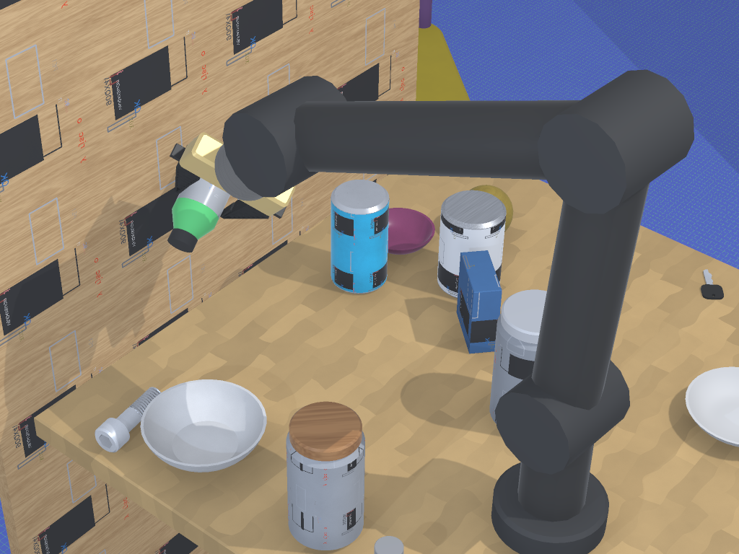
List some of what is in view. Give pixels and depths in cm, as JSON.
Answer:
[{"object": "bowl", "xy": [408, 231], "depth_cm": 186.7}, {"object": "can", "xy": [469, 233], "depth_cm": 170.6}]

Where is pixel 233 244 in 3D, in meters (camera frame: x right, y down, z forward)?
(-0.166, -0.040, 1.863)

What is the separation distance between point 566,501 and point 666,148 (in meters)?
0.40

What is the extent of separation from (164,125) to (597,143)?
0.65 meters

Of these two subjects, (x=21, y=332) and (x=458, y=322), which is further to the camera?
(x=458, y=322)

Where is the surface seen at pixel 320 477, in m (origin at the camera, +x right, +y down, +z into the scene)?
(-0.045, 0.185, 1.398)

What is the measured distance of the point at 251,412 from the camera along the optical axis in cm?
158.4

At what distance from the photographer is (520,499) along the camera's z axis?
4.818 feet

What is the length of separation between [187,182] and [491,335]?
0.37 metres

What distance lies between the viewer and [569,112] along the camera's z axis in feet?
3.84

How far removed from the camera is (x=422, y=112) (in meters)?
1.30

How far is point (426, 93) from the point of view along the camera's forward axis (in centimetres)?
247.1

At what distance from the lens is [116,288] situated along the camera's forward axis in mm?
1719

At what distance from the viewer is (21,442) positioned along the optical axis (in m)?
1.70

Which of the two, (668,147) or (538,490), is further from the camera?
(538,490)

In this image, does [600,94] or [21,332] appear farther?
[21,332]

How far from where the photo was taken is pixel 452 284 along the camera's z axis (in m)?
1.76

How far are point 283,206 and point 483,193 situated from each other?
0.29 m
